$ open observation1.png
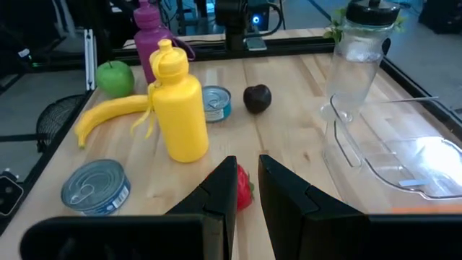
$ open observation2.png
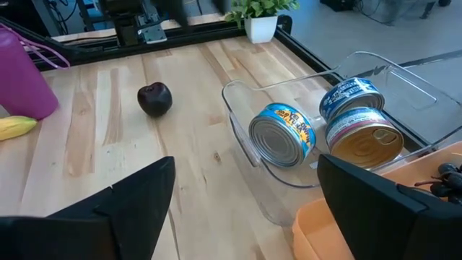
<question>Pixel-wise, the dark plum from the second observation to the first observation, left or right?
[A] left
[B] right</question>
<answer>B</answer>
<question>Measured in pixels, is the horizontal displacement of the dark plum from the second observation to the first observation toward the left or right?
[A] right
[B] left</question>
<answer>A</answer>
